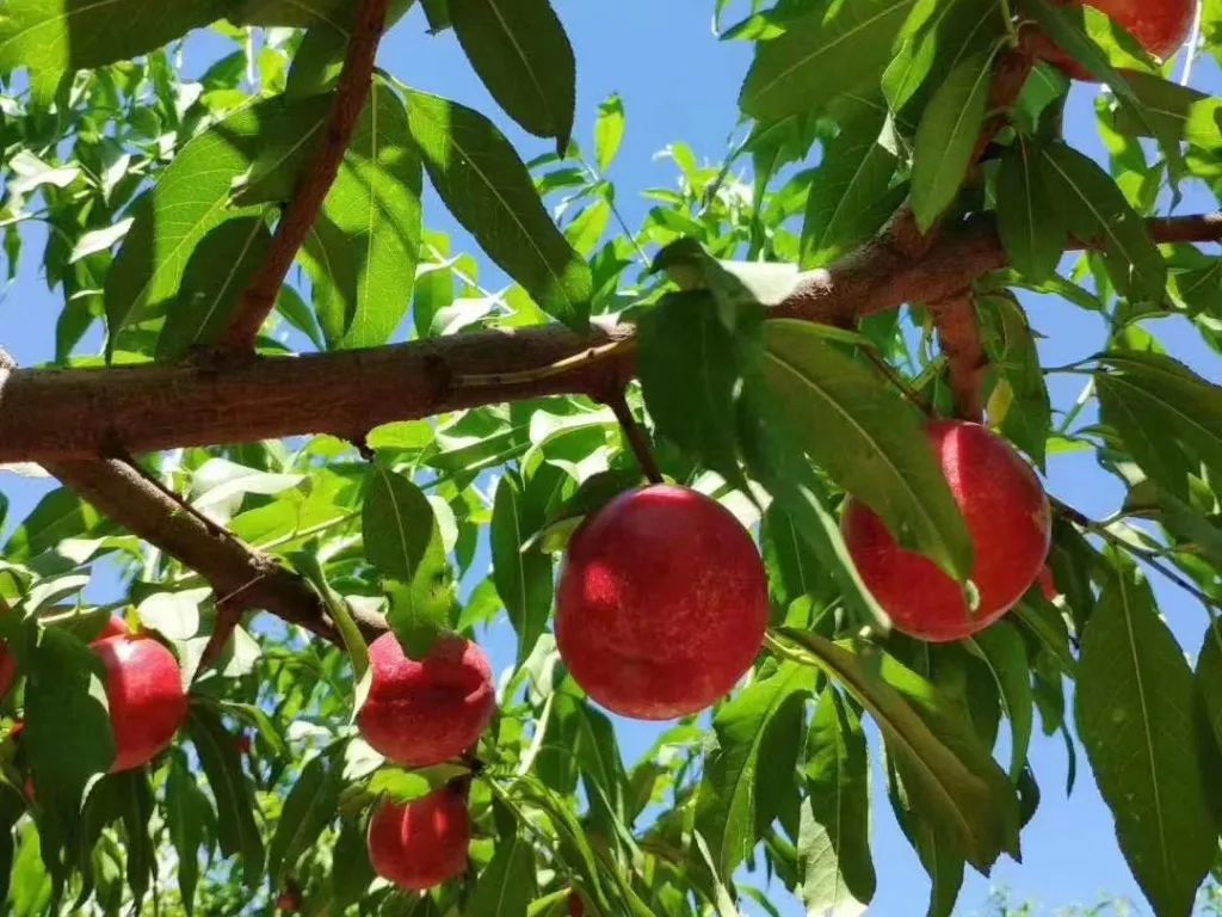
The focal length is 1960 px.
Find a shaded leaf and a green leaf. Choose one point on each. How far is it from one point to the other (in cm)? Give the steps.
Shaded leaf: at (500, 203), depth ≈ 61.6 cm
Green leaf: at (368, 232), depth ≈ 65.8 cm
Difference across the image ≈ 4.7 cm
Depth difference = 65.8 − 61.6 = 4.2 cm
Total distance = √(difference across the image² + depth difference²) = √(4.7² + 4.2²) = 6.3 cm
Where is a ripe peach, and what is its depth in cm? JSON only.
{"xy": [661, 604], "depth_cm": 57.3}
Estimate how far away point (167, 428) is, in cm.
59.4
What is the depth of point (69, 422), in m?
0.590
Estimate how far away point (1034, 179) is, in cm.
65.4
